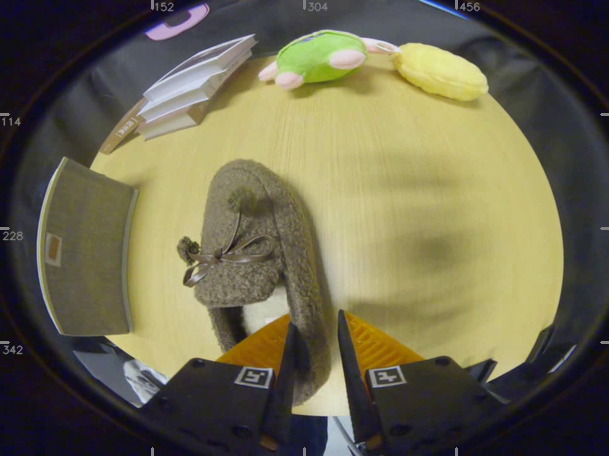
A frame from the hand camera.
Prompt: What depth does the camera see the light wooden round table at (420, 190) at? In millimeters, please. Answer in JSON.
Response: {"estimate_mm": 192}

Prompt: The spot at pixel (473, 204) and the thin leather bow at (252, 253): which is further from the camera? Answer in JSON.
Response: {"estimate": "spot at pixel (473, 204)"}

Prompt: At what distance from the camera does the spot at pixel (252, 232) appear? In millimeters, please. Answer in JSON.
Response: {"estimate_mm": 143}

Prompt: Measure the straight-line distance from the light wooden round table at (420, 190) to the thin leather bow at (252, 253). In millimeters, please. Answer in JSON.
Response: {"estimate_mm": 178}

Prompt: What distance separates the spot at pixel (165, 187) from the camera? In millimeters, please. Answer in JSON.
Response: {"estimate_mm": 252}

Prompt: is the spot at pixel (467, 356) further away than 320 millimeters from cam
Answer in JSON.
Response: {"estimate": false}

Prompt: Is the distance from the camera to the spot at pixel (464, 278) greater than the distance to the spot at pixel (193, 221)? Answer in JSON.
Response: {"estimate": false}

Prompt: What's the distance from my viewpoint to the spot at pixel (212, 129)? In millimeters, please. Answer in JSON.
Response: {"estimate_mm": 276}

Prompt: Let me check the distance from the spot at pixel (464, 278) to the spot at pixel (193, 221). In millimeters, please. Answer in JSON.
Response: {"estimate_mm": 308}

